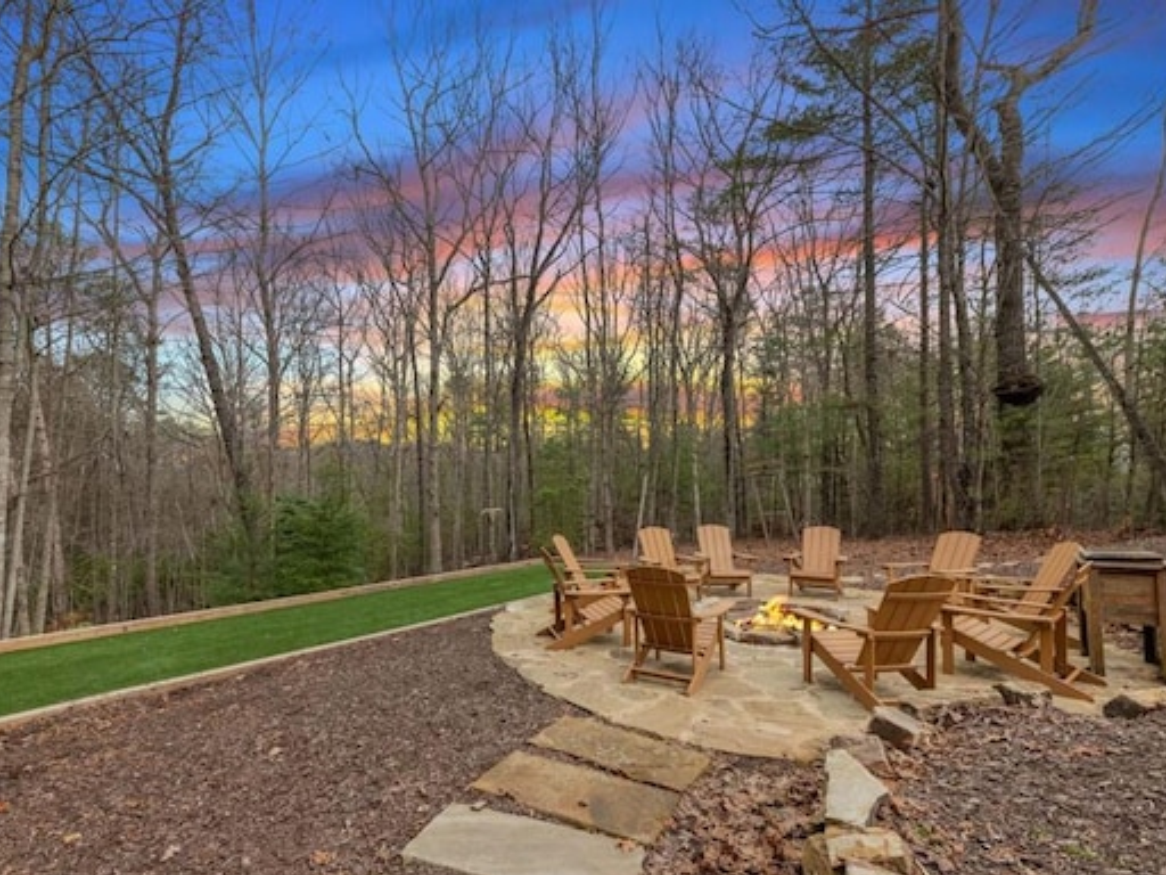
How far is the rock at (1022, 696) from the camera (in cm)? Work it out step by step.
Edges: (995, 690), (1052, 696)
Real span ≈ 33.1 cm
Apparent span = √((1052 - 995)² + (696 - 690)²) = 57 px
Focal length ≈ 630 px
Depth = focal length × real span / apparent span = 630 × 33.1 / 57 = 365.8 cm
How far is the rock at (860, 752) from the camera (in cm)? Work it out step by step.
Edges: (830, 738), (893, 773)
Real span ≈ 33.0 cm
Apparent span = √((893 - 830)² + (773 - 738)²) = 72 px
Depth = focal length × real span / apparent span = 630 × 33.0 / 72 = 288.8 cm
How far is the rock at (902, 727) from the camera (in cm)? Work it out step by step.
Edges: (870, 714), (927, 742)
Real span ≈ 31.6 cm
Apparent span = √((927 - 870)² + (742 - 714)²) = 64 px
Depth = focal length × real span / apparent span = 630 × 31.6 / 64 = 311.1 cm
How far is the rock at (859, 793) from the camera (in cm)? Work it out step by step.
Edges: (846, 750), (846, 826)
Real span ≈ 28.2 cm
Apparent span = 826 - 750 = 76 px
Depth = focal length × real span / apparent span = 630 × 28.2 / 76 = 233.8 cm
